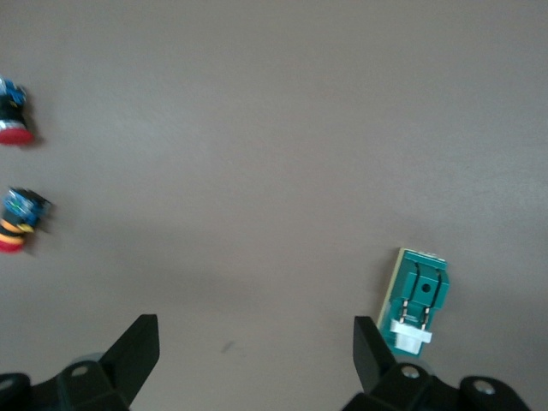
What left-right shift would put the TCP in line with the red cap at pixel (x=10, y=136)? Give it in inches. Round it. left 12 inches
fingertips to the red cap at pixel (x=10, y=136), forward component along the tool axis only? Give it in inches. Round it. 10 inches
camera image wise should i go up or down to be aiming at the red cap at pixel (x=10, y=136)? up
